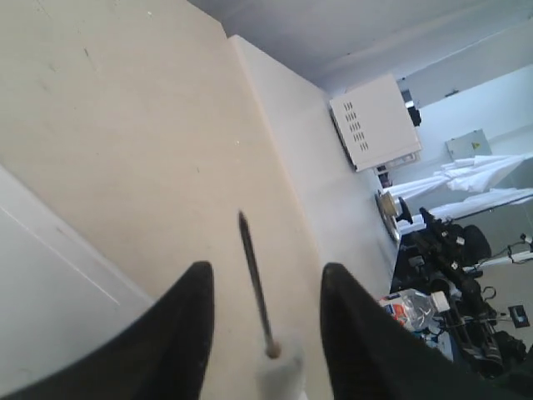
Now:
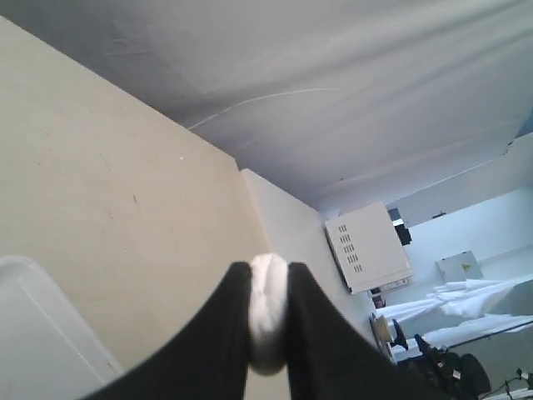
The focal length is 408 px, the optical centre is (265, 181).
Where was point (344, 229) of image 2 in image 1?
[350, 107]
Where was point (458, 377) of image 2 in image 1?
[462, 242]
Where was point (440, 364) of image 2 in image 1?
[443, 233]
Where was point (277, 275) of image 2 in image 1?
moved
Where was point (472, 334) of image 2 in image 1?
[477, 207]
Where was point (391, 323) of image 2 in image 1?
[397, 201]
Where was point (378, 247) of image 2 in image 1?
[386, 123]
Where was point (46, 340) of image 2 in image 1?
out of view
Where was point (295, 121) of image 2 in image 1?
out of view
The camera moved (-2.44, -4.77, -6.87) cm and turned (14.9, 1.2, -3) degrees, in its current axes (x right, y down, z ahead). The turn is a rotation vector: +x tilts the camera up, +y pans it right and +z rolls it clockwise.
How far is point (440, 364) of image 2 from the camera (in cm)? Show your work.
Match in image 1: (443, 233)
Lens distortion: small
Without the rotation = (443, 233) rotated by (-14.9, -1.2, 3) degrees = (440, 356)
Disparity in y = 356 − 364 = -8 px, too small to triangulate
Depth by eye ≈ 186.1 cm
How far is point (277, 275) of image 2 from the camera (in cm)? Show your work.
Match in image 1: it moved, so can't triangulate
Depth by eye ≈ 10.7 cm
